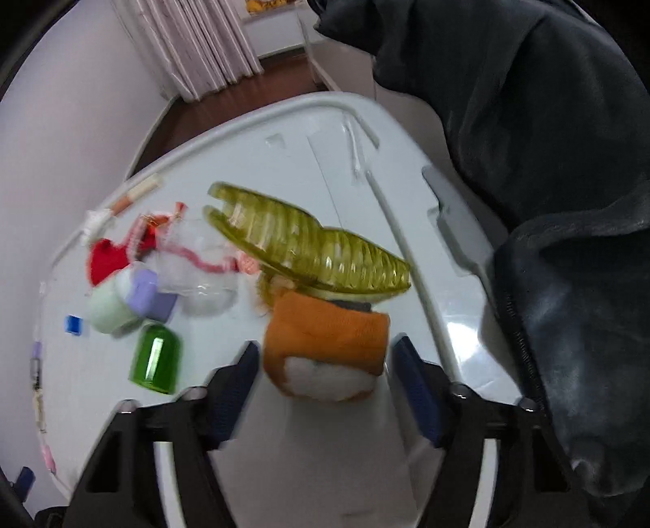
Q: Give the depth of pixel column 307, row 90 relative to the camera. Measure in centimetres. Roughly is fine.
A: 95 centimetres
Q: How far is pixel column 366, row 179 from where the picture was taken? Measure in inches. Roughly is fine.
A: 6 inches
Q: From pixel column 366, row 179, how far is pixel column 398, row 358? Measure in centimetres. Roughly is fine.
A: 12 centimetres
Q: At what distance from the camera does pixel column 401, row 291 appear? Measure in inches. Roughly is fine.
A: 5 inches
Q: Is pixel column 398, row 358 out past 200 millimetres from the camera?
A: No
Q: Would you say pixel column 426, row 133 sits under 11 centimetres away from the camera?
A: No
